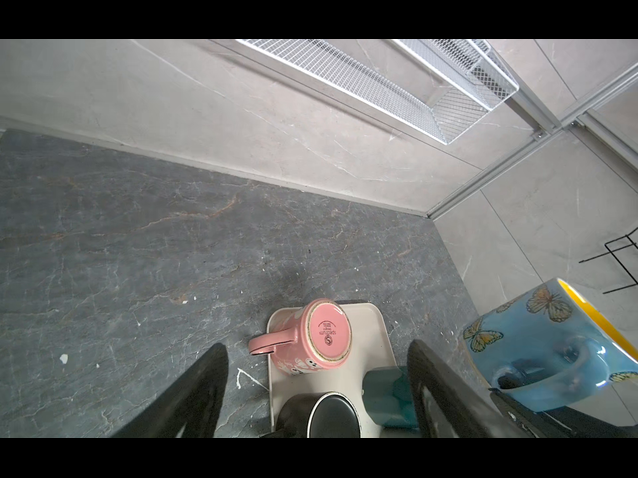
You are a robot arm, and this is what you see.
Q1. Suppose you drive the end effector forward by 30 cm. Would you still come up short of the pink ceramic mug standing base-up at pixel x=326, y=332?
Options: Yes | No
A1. No

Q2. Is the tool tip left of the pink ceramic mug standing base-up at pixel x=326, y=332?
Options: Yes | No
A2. Yes

